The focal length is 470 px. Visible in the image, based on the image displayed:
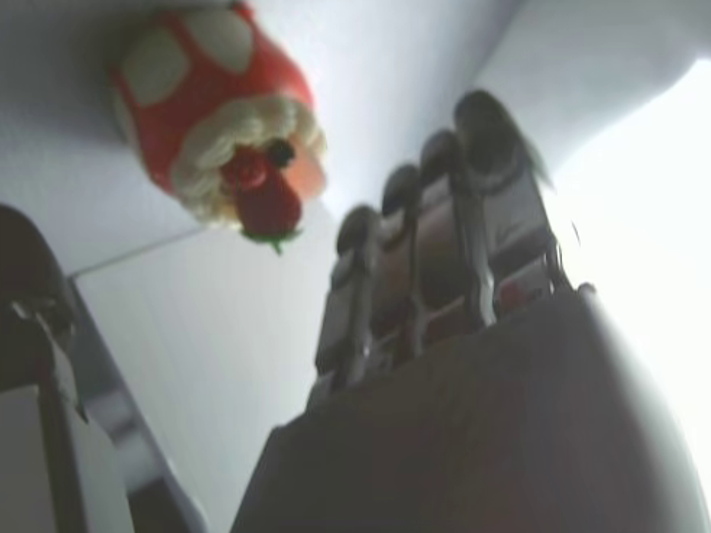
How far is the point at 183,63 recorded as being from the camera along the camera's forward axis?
15.1 centimetres

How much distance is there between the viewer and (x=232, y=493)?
19.7 cm

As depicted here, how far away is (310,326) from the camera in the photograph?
0.826 feet

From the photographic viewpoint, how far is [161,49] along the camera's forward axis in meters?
0.152

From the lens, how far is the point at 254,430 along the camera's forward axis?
0.214m

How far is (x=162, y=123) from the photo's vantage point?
5.99 inches

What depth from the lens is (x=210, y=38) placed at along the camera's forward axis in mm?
153

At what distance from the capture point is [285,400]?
0.226 m
